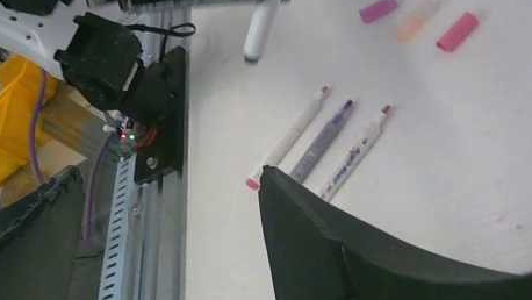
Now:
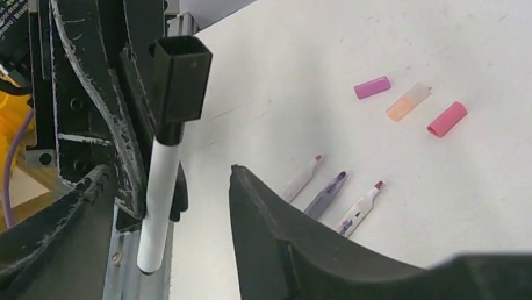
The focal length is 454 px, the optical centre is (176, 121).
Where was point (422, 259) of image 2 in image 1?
[434, 183]
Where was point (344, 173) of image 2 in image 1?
[351, 102]
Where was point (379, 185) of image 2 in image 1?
[386, 109]
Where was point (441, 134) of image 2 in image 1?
[451, 48]
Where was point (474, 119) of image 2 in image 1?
[486, 28]
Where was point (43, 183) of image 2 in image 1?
[69, 145]
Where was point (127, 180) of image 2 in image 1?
moved
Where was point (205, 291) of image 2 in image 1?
[219, 232]
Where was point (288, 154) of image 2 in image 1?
[295, 89]
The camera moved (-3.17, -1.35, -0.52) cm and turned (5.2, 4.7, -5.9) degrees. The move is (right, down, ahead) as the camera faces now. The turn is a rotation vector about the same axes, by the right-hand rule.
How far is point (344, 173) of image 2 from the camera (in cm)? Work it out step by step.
Same point in image 1: (351, 102)
Lens distortion: small
With the camera's turn undone = (351, 102) rotated by (-5.2, -4.7, 5.9) degrees = (309, 159)
Parallax in x = 309 - 344 = -35 px
Pixels from centre = 309 - 176 = 133 px
Depth = (focal length * move right - pixels from centre * move ahead) / parallax = (454 * (-3.17) - 133 * (-0.52)) / (-35) = (-1439.18 - (-69.16)) / (-35) = -1370.02 / (-35) = 39.1 cm
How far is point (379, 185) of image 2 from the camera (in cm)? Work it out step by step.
Same point in image 1: (386, 109)
Lens distortion: small
With the camera's turn undone = (386, 109) rotated by (-5.2, -4.7, 5.9) degrees = (341, 169)
Parallax in x = 341 - 379 = -38 px
Pixels from centre = 341 - 176 = 165 px
Depth = (focal length * move right - pixels from centre * move ahead) / parallax = (454 * (-3.17) - 165 * (-0.52)) / (-38) = (-1439.18 - (-85.8)) / (-38) = -1353.38 / (-38) = 35.6 cm
